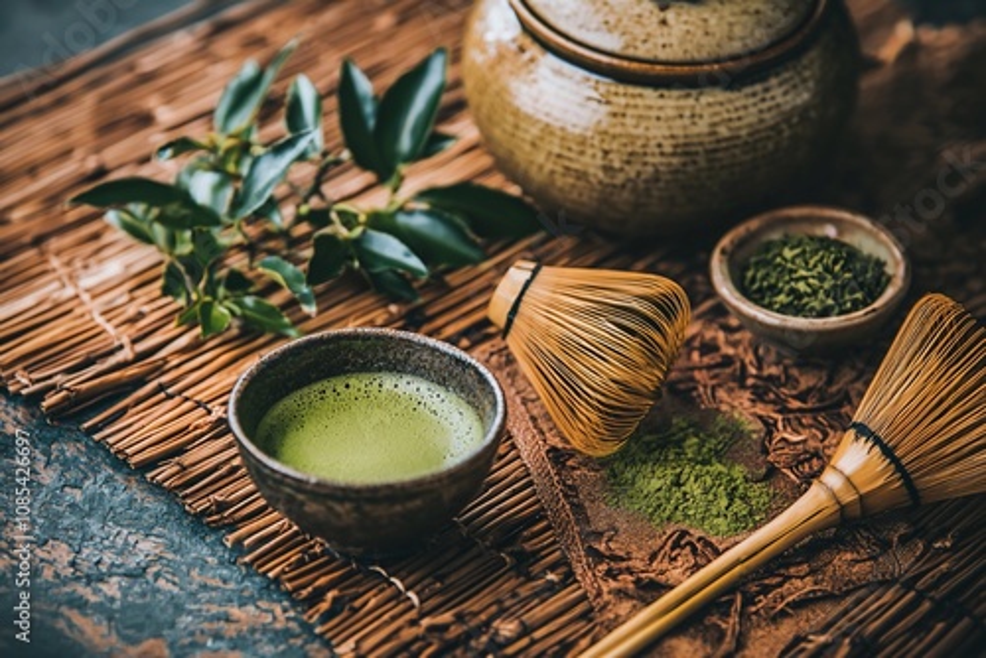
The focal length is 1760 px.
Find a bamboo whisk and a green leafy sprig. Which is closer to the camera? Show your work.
Bamboo whisk: at (592, 345), depth ≈ 69.4 cm
Green leafy sprig: at (253, 223), depth ≈ 82.4 cm
Comparison: 69.4 < 82.4
Closer to the camera: bamboo whisk
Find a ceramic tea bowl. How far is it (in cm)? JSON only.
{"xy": [367, 501], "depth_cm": 61.0}
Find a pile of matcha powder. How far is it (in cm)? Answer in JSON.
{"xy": [689, 477], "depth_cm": 69.5}
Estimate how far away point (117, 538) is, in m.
0.675
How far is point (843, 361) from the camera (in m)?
0.750
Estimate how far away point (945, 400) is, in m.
0.668
